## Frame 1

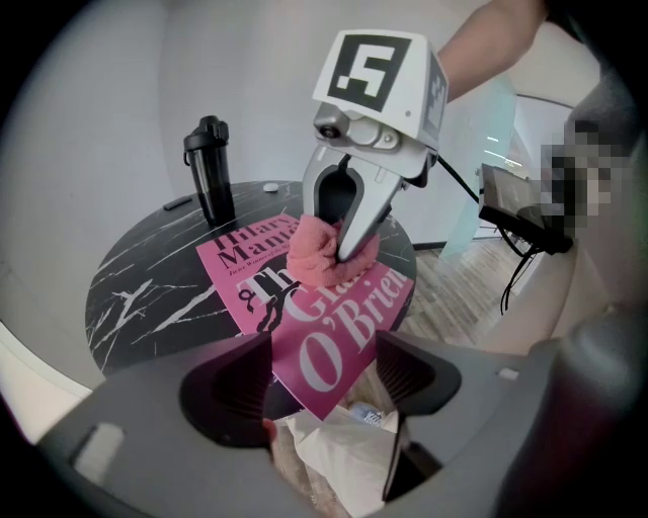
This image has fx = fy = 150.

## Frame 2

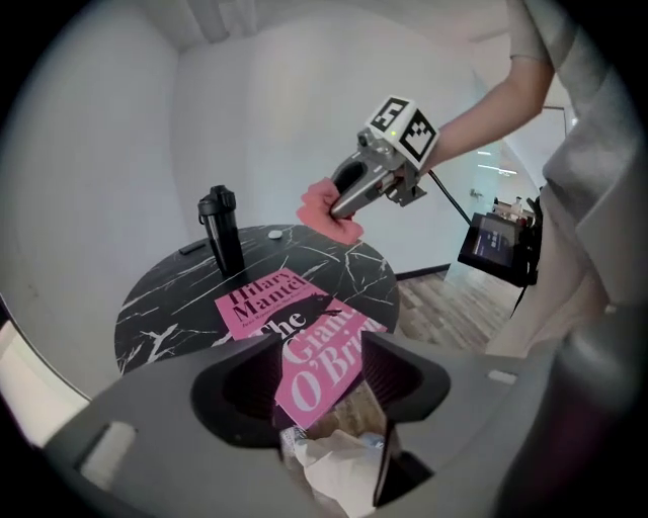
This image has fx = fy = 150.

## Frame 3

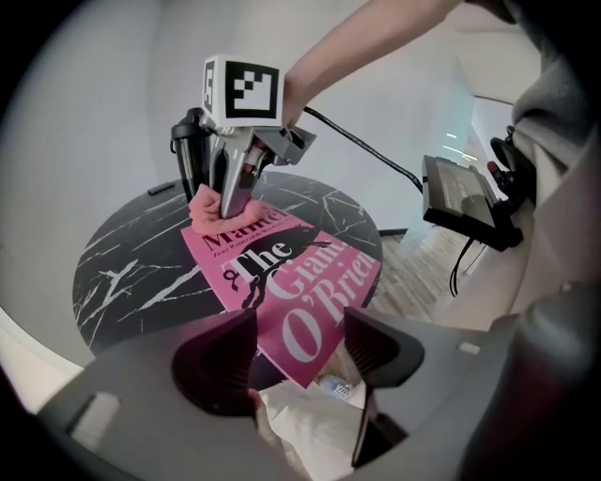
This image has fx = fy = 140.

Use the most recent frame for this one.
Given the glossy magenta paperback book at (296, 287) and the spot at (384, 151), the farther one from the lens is the spot at (384, 151).
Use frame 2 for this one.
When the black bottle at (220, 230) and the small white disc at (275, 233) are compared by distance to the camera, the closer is the black bottle.
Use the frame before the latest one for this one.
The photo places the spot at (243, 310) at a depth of 225 mm.
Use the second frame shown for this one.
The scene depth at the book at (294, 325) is 207 mm.
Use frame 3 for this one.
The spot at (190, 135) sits 196 mm from the camera.
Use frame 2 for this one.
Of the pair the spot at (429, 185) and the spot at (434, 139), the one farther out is the spot at (429, 185).
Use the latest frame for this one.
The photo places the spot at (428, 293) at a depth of 927 mm.
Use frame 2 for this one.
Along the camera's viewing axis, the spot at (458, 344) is 754 mm out.
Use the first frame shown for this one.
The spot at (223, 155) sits 239 mm from the camera.
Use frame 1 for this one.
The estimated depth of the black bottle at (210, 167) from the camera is 228 mm.
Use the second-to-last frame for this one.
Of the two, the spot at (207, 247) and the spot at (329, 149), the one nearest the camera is the spot at (207, 247).
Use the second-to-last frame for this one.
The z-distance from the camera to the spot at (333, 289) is 323 mm.
